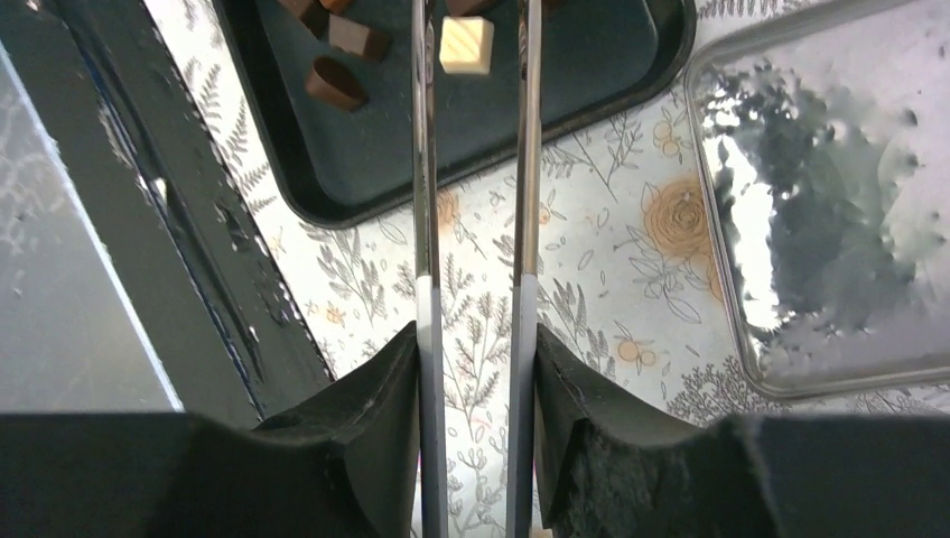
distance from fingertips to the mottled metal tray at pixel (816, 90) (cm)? 21.6 cm
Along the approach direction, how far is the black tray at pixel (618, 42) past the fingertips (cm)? 17.7 cm
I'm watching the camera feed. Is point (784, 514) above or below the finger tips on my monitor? Below
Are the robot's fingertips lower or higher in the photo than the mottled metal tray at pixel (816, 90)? Lower
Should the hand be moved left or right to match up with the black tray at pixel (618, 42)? Right
